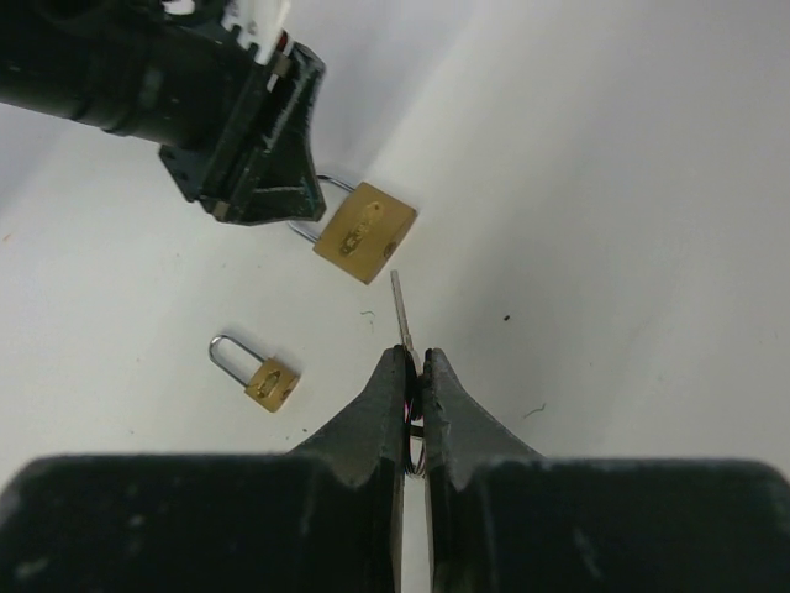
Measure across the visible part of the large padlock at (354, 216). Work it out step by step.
Physical size: about 6.5 cm
Edges: (327, 258), (374, 187)
Size in the image = sqrt((374 - 327)^2 + (258 - 187)^2) = 85 px
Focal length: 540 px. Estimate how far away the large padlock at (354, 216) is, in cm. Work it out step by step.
Depth = focal length * physical size / size in the image = 540 * 6.5 / 85 = 41.3 cm
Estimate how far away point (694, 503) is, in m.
0.033
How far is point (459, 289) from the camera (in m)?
0.386
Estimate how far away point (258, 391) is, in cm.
37.1
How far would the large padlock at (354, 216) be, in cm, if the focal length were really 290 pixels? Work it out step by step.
Depth = focal length * physical size / size in the image = 290 * 6.5 / 85 = 22.2 cm
